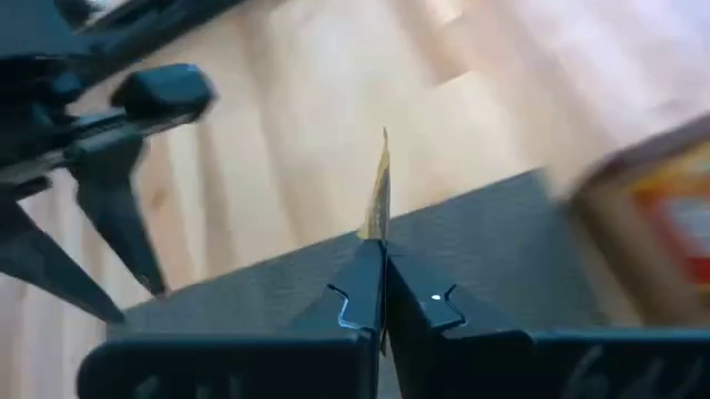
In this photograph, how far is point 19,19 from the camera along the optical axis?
119mm

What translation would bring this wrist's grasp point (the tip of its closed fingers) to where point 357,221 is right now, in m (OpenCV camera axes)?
(-0.006, -0.002, 0.152)

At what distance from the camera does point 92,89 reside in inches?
15.97

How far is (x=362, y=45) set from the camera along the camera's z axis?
312mm

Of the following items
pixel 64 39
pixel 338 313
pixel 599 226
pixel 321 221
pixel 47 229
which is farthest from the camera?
pixel 47 229

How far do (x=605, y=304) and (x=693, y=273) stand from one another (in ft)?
0.142

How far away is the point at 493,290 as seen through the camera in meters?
0.221

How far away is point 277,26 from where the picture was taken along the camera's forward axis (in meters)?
0.349

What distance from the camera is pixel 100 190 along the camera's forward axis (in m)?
0.168

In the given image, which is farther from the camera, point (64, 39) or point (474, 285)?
point (474, 285)

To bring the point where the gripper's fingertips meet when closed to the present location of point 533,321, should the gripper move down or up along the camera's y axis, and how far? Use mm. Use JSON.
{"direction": "down", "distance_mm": 54}

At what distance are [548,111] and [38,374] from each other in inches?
17.69

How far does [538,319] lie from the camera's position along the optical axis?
0.209m

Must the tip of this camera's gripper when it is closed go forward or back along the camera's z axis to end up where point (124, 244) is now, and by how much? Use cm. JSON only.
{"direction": "forward", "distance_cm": 6.2}

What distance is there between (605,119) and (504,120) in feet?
0.202

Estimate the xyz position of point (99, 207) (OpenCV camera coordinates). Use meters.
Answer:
(-0.117, 0.005, 0.167)

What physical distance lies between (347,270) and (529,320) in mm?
174

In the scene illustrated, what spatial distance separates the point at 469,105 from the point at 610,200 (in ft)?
0.391

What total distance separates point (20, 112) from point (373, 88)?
219mm

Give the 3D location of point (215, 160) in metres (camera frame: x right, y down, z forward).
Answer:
(-0.120, -0.033, 0.318)

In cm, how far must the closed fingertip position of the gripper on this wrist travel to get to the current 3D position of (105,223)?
14.0

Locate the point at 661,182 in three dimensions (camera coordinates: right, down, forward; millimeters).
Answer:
(166, -8, 191)

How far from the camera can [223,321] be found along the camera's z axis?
0.871ft

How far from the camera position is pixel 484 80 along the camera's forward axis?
0.879ft

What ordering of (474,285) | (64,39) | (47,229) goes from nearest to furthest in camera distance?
(64,39), (474,285), (47,229)

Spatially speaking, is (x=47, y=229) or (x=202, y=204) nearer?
(x=202, y=204)

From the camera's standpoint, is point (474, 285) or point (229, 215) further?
point (229, 215)
